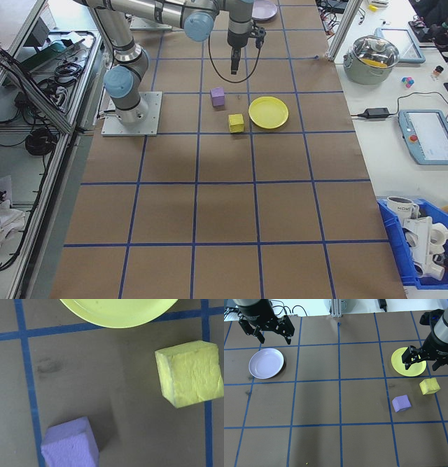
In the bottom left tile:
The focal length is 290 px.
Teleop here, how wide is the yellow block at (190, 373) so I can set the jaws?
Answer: 3.0 inches
